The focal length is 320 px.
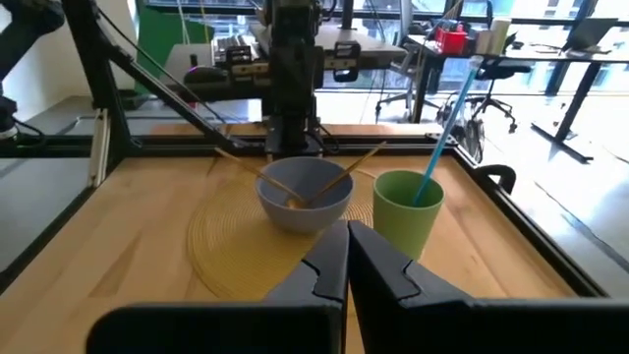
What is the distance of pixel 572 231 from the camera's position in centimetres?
189.1

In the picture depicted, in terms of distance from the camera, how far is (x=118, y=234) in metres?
0.471

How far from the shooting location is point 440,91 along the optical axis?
345.6cm

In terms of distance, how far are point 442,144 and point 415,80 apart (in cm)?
277.8

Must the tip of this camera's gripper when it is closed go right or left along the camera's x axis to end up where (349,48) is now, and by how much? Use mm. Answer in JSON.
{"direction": "right", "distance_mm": 30}

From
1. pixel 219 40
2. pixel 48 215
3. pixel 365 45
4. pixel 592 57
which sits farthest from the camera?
pixel 592 57

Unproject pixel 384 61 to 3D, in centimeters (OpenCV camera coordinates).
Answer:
(21.0, -38.1, 103.9)

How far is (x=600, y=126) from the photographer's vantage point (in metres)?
3.267

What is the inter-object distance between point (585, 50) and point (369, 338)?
328.0 centimetres

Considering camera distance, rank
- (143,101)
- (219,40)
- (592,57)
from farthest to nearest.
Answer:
(143,101)
(592,57)
(219,40)

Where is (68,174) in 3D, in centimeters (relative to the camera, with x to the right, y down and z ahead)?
(-49.3, -0.7, 61.8)

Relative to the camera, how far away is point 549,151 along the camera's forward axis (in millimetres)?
2815

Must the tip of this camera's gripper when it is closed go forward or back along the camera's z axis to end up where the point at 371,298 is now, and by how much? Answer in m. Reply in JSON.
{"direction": "back", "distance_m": 0.033}

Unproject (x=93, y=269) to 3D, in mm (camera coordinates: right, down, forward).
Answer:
(-296, 120, 413)

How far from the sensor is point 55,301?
371mm

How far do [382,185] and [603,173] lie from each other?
9.966 feet

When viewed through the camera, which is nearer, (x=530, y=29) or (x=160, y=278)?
(x=160, y=278)

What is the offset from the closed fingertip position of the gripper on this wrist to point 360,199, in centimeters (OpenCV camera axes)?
(6.0, 1.8, 45.9)

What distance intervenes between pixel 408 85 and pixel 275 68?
306.0cm

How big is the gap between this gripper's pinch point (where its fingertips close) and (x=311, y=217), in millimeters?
329

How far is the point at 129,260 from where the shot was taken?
1.409ft

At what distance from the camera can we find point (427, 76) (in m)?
2.592

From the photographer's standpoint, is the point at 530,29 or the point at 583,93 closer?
the point at 583,93

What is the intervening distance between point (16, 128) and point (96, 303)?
0.545 m

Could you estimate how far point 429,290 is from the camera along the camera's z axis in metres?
0.061

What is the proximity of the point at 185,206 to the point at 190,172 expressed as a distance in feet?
0.368
